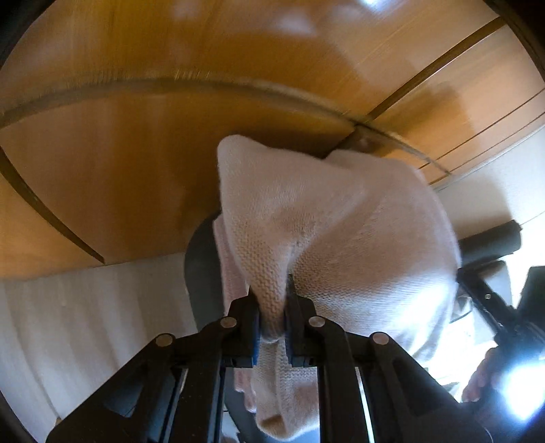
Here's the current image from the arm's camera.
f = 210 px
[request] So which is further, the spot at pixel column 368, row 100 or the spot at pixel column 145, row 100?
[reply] The spot at pixel column 368, row 100 is farther.
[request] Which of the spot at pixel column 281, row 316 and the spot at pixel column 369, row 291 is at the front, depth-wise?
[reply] The spot at pixel column 281, row 316 is nearer the lens.
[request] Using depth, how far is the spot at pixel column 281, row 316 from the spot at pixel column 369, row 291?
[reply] Somewhere around 7.2 cm.
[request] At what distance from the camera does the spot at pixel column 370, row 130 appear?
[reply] 24.3 cm, roughly.
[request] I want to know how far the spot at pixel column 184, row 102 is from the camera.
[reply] Close to 12.9 cm.
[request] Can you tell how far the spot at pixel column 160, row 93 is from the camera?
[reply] I'd say 11.2 cm.
